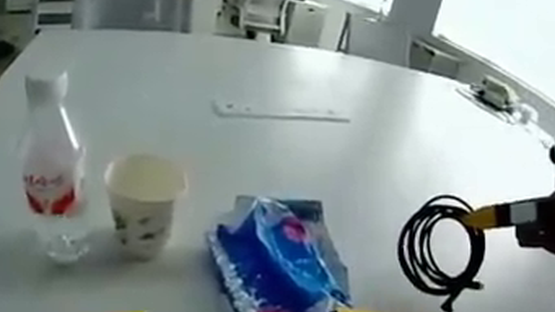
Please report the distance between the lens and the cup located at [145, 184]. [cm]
31.7cm
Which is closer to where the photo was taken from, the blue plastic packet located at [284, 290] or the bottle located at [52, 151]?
the bottle
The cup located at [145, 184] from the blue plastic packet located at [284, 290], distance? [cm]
15.9cm
